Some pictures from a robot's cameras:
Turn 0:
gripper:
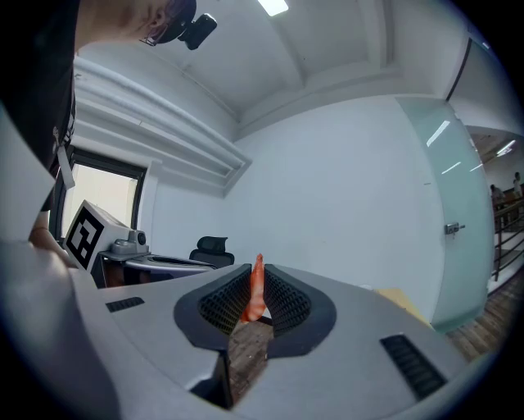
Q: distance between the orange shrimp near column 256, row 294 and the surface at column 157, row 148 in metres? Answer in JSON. {"result_m": 1.602}
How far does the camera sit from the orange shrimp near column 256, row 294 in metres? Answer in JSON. {"result_m": 0.098}
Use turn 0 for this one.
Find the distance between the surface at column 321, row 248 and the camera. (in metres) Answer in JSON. {"result_m": 0.975}
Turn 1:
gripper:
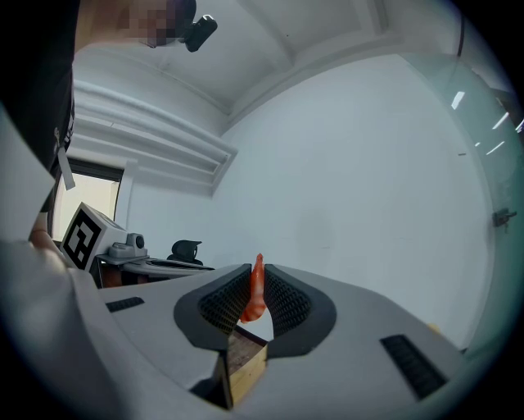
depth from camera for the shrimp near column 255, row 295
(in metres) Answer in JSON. {"result_m": 0.095}
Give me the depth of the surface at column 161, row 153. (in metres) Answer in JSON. {"result_m": 1.098}
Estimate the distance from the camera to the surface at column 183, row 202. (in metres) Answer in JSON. {"result_m": 1.239}
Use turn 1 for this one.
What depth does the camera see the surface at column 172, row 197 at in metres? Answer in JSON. {"result_m": 1.156}
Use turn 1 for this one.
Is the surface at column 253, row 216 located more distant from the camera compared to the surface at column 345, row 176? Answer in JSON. {"result": true}
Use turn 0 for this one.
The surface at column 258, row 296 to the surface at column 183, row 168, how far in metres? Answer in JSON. {"result_m": 1.577}
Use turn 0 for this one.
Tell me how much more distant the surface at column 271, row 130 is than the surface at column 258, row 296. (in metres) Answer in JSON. {"result_m": 1.369}
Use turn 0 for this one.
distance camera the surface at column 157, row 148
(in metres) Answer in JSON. {"result_m": 1.019}
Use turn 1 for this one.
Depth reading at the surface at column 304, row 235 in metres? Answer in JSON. {"result_m": 0.742}
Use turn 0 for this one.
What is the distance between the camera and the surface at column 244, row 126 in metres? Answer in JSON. {"result_m": 1.959}
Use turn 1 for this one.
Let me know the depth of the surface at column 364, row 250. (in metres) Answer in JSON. {"result_m": 0.519}
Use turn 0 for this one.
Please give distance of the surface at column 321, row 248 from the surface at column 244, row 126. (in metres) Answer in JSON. {"result_m": 2.192}
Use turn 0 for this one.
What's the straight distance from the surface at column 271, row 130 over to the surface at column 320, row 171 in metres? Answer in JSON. {"result_m": 0.883}
